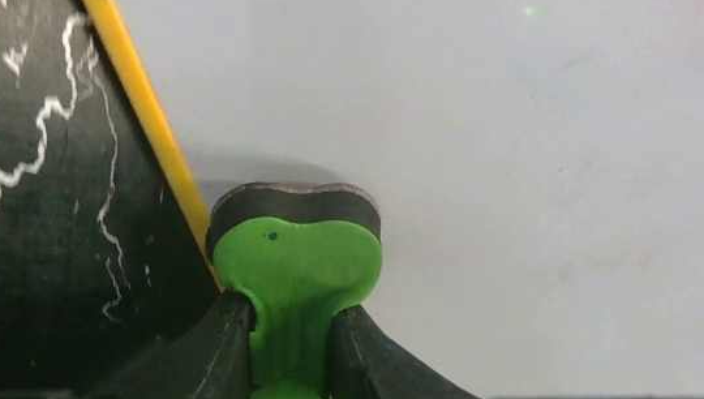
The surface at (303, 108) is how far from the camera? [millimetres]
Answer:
I'd estimate 141 mm.
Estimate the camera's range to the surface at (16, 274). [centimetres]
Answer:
Roughly 11.3 cm.
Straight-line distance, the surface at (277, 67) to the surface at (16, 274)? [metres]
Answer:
The distance is about 0.075 m.
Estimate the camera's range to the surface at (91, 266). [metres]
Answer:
That's 0.125 m.
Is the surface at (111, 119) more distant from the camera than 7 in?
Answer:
no
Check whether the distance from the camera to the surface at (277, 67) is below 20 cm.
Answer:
yes
